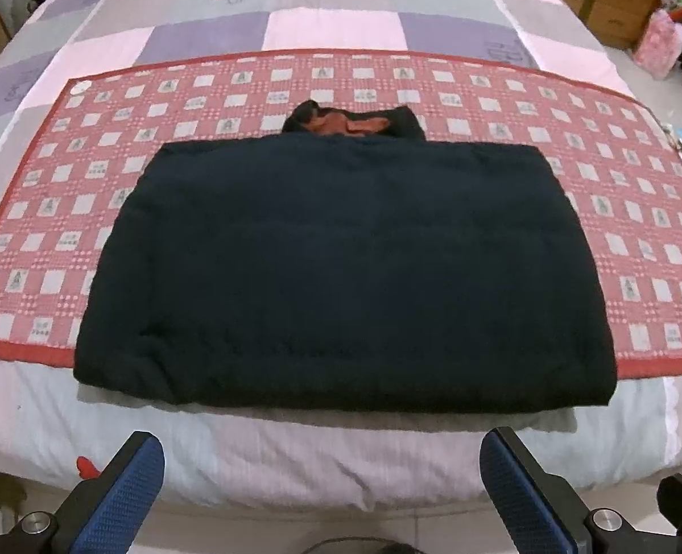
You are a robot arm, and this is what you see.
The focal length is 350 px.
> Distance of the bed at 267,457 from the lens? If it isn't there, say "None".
The depth is 0.340 m.
